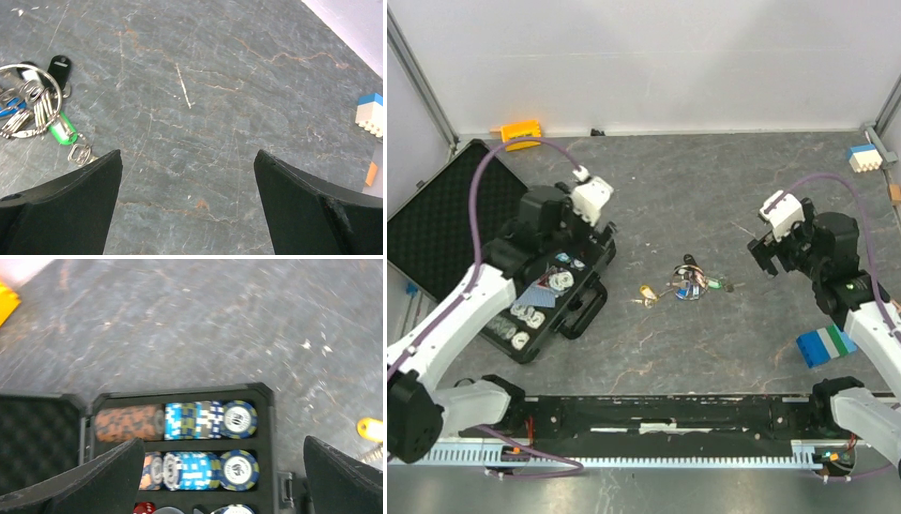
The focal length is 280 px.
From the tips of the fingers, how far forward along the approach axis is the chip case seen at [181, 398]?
0.117 metres
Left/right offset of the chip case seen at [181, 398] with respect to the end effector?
left: 0.045 metres
